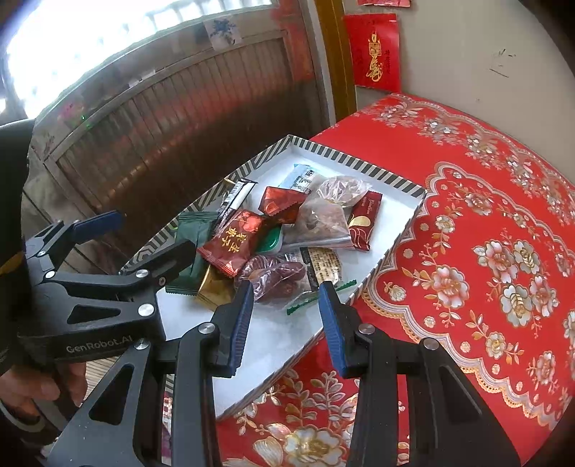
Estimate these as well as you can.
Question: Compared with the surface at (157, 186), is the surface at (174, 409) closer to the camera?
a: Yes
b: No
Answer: a

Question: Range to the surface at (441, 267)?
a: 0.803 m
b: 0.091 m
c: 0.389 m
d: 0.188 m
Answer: d

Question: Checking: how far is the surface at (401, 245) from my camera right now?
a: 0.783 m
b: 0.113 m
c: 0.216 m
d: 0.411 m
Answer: c

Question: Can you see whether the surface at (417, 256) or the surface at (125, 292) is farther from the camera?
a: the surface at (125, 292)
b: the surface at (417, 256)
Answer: b

